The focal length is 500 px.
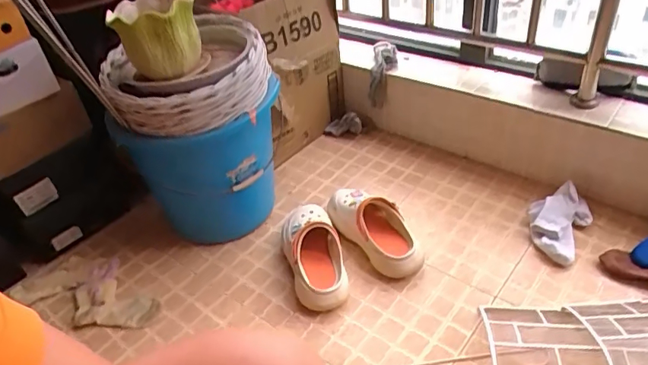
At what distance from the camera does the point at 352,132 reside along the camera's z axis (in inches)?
56.02

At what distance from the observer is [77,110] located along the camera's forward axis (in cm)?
108.7

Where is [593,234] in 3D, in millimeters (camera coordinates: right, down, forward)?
(575, 111, 1076)

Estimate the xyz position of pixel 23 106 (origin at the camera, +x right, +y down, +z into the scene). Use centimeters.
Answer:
(-60.7, -15.3, 102.1)

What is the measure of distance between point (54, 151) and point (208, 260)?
15.86 inches

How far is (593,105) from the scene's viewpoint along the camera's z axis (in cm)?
113.4

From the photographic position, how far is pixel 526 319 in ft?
3.048

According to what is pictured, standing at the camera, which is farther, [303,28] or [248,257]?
[303,28]

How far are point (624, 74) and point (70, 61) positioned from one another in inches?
43.87

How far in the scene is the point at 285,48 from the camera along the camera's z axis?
3.814ft

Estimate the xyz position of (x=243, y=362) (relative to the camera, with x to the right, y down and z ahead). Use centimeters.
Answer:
(-5.2, 11.7, 32.7)

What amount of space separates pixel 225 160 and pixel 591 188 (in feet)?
2.701

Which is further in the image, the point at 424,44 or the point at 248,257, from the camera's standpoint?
the point at 424,44

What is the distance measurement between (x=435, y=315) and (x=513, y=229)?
0.952 ft

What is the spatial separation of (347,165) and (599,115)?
0.586 meters

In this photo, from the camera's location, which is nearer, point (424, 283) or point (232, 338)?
point (232, 338)

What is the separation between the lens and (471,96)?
1.233 meters

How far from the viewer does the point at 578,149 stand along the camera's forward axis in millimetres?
1133

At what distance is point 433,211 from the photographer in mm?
1192

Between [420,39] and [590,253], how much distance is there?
64.9 cm

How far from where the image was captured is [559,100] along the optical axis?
1149 mm

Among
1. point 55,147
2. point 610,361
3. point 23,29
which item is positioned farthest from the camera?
point 55,147

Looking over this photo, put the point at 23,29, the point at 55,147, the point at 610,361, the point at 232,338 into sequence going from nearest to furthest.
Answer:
the point at 232,338 → the point at 610,361 → the point at 23,29 → the point at 55,147
